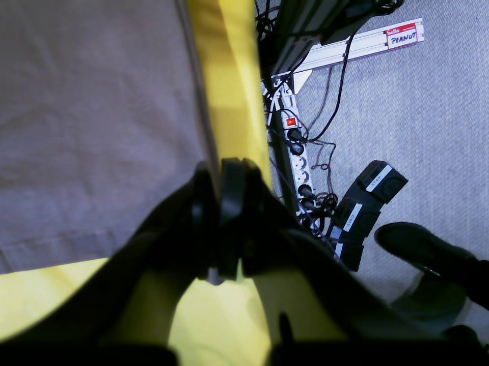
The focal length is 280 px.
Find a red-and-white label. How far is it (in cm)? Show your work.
Position in the image: (403, 34)
Edges: (387, 39), (416, 31)
Size in pixels = sqrt((416 - 387)**2 + (39 - 31)**2) = 30 px
Real size ~ 8.3 cm
Distance from the camera = focal length * real size / size in pixels = 280 * 8.3 / 30 = 77.5 cm
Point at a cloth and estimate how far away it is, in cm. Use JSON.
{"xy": [52, 133], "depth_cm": 16.6}
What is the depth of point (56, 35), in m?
0.154
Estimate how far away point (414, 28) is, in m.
0.765
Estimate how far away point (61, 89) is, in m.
0.160
